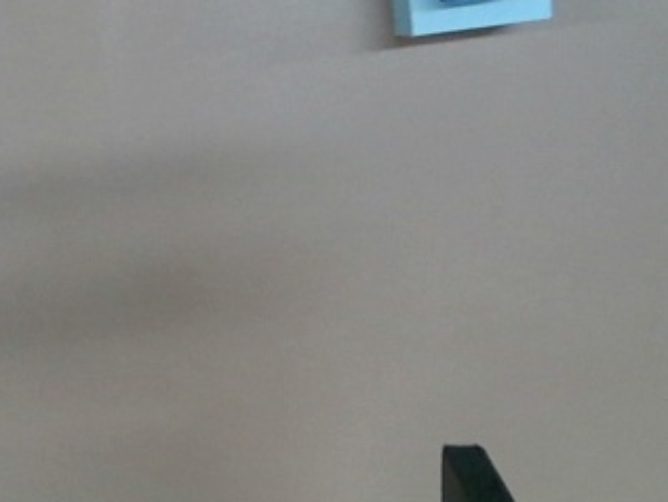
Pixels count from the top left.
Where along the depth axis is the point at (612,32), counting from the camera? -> 60.9 centimeters
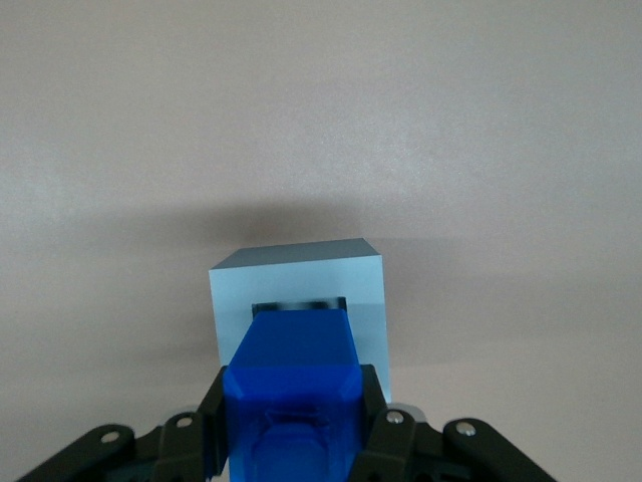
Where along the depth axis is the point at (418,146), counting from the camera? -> 27.2 centimeters
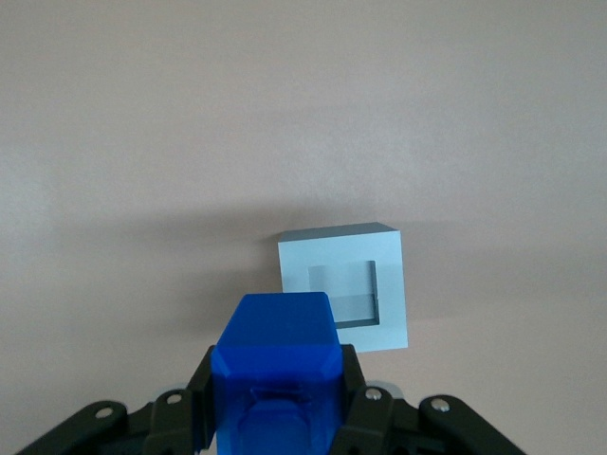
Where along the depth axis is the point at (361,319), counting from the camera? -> 28.5 centimeters
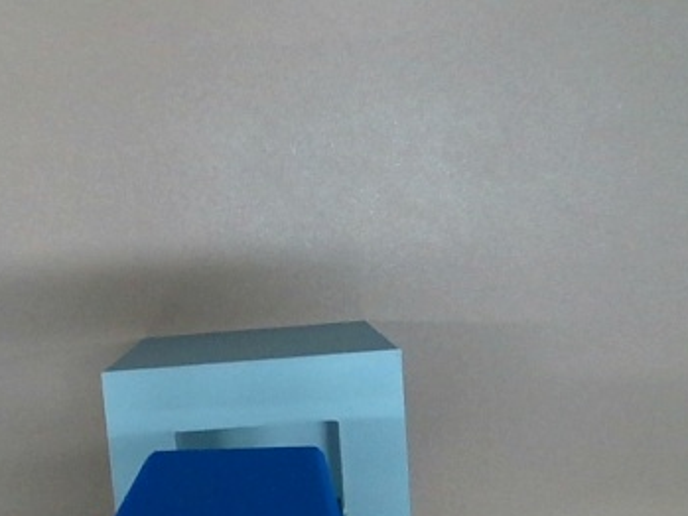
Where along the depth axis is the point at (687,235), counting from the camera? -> 32.1 centimeters
